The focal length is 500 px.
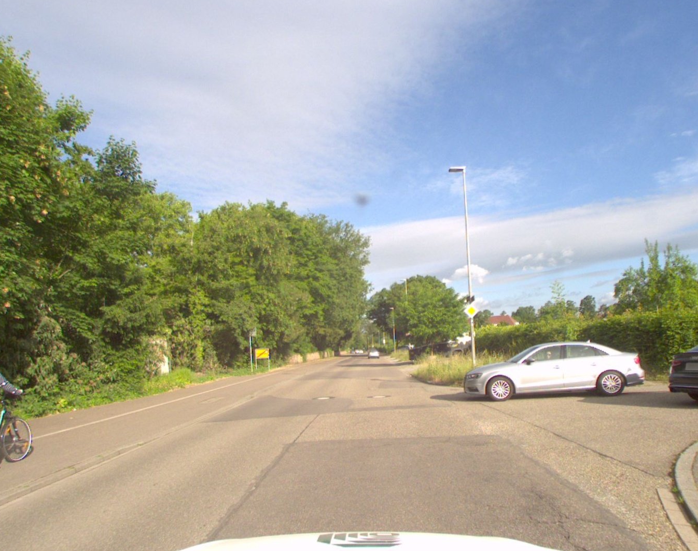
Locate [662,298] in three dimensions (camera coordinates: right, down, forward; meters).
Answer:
(15.03, 1.15, 24.15)

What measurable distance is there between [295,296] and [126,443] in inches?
1347

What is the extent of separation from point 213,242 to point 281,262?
21.2ft

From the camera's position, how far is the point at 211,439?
8798 millimetres

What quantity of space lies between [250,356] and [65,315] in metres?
26.3

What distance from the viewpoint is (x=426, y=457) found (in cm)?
608

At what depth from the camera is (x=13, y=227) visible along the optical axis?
44.4 ft

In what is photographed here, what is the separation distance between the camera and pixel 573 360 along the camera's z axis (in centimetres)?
1215

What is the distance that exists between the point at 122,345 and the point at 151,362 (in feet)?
8.35

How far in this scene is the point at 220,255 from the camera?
115ft

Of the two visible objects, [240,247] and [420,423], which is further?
[240,247]

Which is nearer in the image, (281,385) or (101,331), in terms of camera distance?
(101,331)

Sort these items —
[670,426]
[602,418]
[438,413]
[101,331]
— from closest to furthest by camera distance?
[670,426] < [602,418] < [438,413] < [101,331]

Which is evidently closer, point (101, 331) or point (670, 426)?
point (670, 426)

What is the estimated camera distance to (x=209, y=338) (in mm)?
36237

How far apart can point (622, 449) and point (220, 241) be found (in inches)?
1250

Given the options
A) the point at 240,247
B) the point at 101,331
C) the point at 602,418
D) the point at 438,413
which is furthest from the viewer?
the point at 240,247

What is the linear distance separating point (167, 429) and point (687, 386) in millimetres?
10498

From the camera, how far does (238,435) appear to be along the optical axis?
8.93 metres

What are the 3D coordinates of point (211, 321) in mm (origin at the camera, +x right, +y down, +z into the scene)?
(-9668, 3243, 35135)

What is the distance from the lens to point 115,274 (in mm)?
17439

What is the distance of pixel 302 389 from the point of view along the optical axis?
20.3 meters

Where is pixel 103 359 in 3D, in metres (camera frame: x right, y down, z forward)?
(-9.12, 3.09, 18.42)
